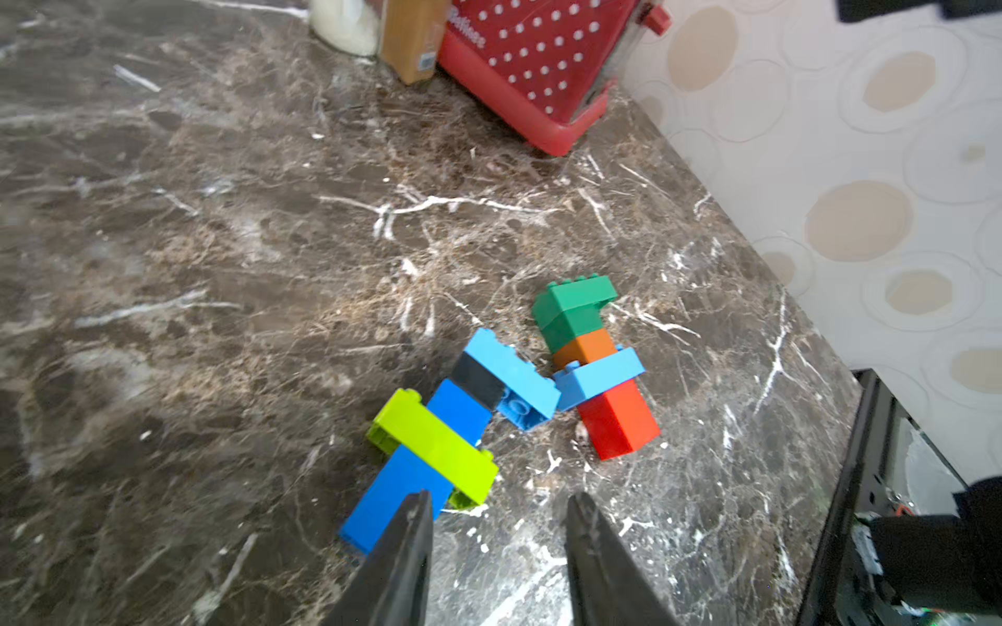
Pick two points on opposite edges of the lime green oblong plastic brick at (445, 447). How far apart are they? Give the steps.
True span ≈ 6.4 cm
Edge pixels: (381, 410), (495, 476)
Span in the image = √((495 − 381)² + (476 − 410)²) = 132 px
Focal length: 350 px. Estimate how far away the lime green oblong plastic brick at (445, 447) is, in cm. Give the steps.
Depth = focal length × true span ÷ span in the image = 350 × 6.4 ÷ 132 = 17.0 cm
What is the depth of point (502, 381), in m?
0.203
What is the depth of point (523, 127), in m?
0.358
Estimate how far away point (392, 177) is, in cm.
28.0
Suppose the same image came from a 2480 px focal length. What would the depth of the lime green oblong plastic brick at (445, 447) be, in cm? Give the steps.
Depth = focal length × true span ÷ span in the image = 2480 × 6.4 ÷ 132 = 120.2 cm
